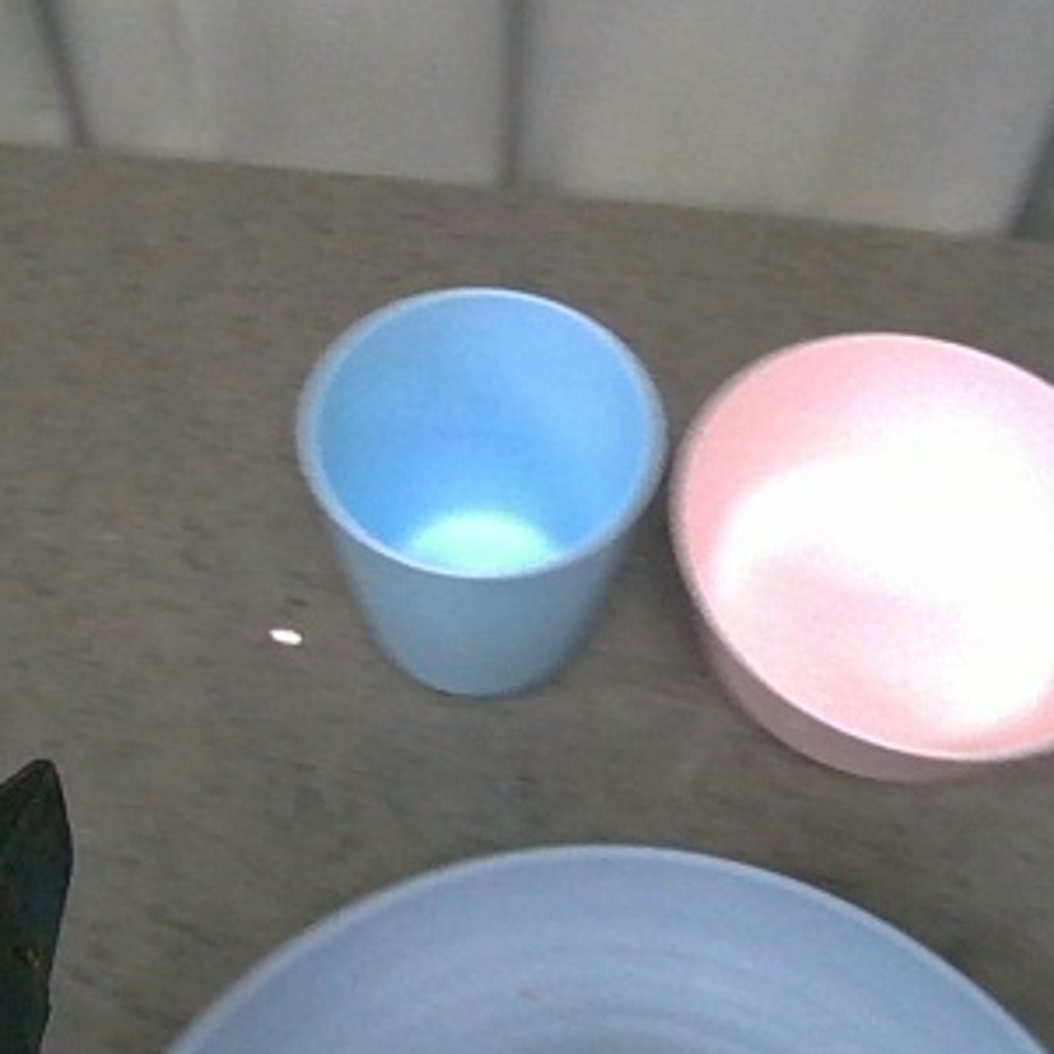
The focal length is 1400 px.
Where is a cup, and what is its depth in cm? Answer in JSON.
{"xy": [481, 432], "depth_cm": 35.1}
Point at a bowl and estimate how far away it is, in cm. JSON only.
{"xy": [926, 548], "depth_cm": 38.1}
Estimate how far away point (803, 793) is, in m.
0.343
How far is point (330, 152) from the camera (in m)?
0.457
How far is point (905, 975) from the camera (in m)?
0.291
